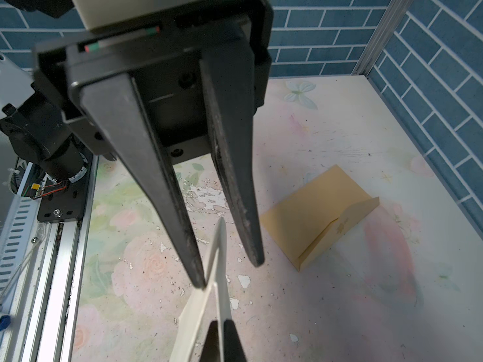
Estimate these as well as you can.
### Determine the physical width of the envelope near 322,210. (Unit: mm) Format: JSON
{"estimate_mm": 110}

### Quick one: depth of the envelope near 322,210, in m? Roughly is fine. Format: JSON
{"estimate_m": 0.42}

